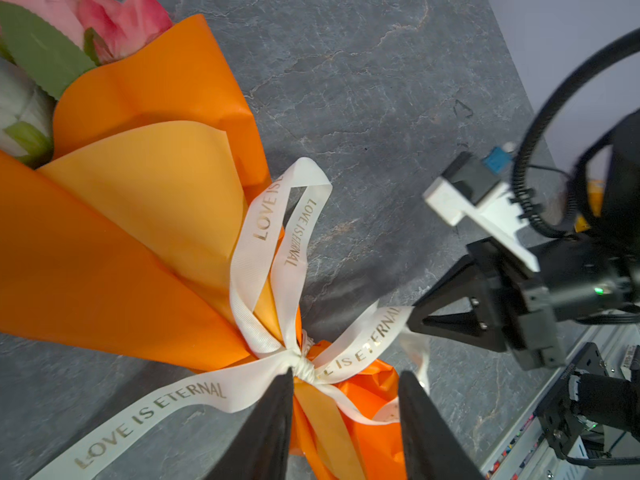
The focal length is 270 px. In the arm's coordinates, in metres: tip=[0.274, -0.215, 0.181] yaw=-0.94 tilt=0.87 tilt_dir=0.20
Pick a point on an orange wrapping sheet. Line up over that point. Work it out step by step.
Orange wrapping sheet: pixel (53, 277)
Going straight down, the gripper lands at: (270, 361)
Error right in the image ≈ -0.119 m
Error up in the image ≈ 0.045 m
Image right, in the arm's axes = (cos(yaw), sin(yaw)) = (cos(-0.94), sin(-0.94)) = (0.590, -0.808)
Image up, in the arm's axes = (-sin(yaw), cos(yaw)) = (0.808, 0.590)
Move = error right × image right + error up × image up = -0.119 × (0.590, -0.808) + 0.045 × (0.808, 0.590) = (-0.034, 0.123) m
Target = tip + move = (0.274, -0.215) + (-0.034, 0.123) = (0.240, -0.092) m
Length of the move = √((-0.034)² + 0.123²) = 0.128 m
Already lined up (within 0.02 m)? 0.128 ≥ 0.02, so no
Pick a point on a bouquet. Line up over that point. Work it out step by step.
Bouquet: pixel (120, 251)
Going straight down, the gripper lands at: (270, 361)
Error right in the image ≈ -0.094 m
Error up in the image ≈ 0.063 m
Image right, in the arm's axes = (cos(yaw), sin(yaw)) = (cos(-0.94), sin(-0.94)) = (0.590, -0.808)
Image up, in the arm's axes = (-sin(yaw), cos(yaw)) = (0.808, 0.590)
Move = error right × image right + error up × image up = -0.094 × (0.590, -0.808) + 0.063 × (0.808, 0.590) = (-0.005, 0.113) m
Target = tip + move = (0.274, -0.215) + (-0.005, 0.113) = (0.269, -0.102) m
Length of the move = √((-0.005)² + 0.113²) = 0.113 m
Already lined up (within 0.02 m)? 0.113 ≥ 0.02, so no
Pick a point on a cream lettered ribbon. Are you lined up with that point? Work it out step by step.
Cream lettered ribbon: pixel (229, 389)
Going straight down, the gripper lands at: (270, 361)
Error right in the image ≈ -0.023 m
Error up in the image ≈ -0.014 m
Image right, in the arm's axes = (cos(yaw), sin(yaw)) = (cos(-0.94), sin(-0.94)) = (0.590, -0.808)
Image up, in the arm's axes = (-sin(yaw), cos(yaw)) = (0.808, 0.590)
Move = error right × image right + error up × image up = -0.023 × (0.590, -0.808) + (-0.014) × (0.808, 0.590) = (-0.025, 0.010) m
Target = tip + move = (0.274, -0.215) + (-0.025, 0.010) = (0.249, -0.205) m
Length of the move = √((-0.025)² + 0.010²) = 0.027 m
Lined up (within 0.02 m)? 0.027 ≥ 0.02, so no
